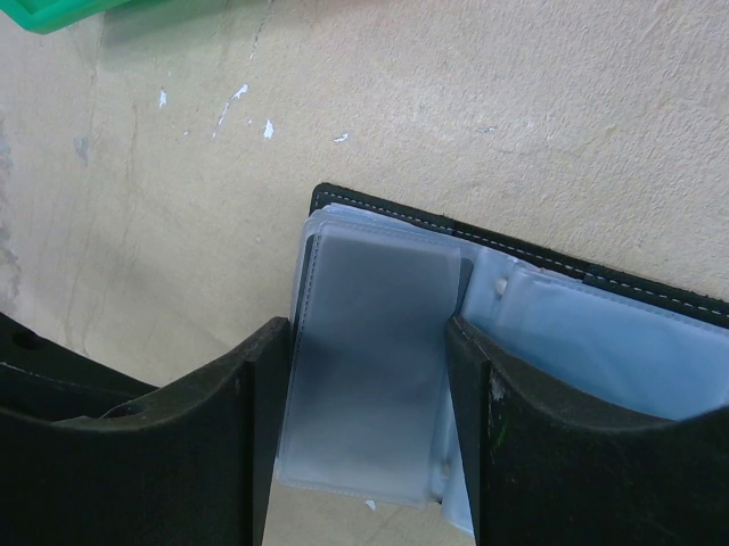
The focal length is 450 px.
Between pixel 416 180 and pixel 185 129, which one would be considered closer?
pixel 416 180

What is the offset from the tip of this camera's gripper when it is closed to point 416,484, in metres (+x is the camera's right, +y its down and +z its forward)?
(0.017, 0.057, 0.008)

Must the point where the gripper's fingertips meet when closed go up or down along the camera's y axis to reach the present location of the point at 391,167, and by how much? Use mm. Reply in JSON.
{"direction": "up", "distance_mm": 55}

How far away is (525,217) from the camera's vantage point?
0.444 feet

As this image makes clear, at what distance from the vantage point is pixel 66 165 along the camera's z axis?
0.273 meters

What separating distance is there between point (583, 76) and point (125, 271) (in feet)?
0.827

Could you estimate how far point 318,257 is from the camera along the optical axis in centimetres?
13.6

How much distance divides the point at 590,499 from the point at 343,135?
140 millimetres

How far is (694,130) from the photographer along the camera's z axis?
0.110 meters

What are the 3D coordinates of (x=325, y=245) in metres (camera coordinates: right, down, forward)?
(-0.014, -0.010, 0.135)

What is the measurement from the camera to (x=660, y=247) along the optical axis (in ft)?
0.388

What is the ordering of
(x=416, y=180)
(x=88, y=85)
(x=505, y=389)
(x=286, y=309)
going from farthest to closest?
(x=88, y=85) > (x=286, y=309) > (x=416, y=180) > (x=505, y=389)

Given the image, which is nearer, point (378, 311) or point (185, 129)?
point (378, 311)

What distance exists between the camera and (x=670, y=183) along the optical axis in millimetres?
114

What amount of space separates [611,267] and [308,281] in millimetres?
88

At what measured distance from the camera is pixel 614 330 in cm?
11.9

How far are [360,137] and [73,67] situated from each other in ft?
0.649

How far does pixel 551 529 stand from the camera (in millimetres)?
69

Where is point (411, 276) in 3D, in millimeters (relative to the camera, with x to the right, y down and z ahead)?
(12, -1, 140)

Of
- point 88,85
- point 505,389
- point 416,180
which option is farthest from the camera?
point 88,85

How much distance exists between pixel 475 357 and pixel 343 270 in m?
0.050

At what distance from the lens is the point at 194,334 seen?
23.7cm

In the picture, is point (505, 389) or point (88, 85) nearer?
point (505, 389)

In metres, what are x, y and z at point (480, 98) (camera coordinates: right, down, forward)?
(0.033, -0.055, 0.135)

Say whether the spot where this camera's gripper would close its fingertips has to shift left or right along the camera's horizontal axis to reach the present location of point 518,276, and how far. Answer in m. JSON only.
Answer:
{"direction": "right", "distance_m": 0.044}

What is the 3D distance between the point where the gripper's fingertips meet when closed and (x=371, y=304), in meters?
0.012

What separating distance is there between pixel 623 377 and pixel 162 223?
0.714 feet
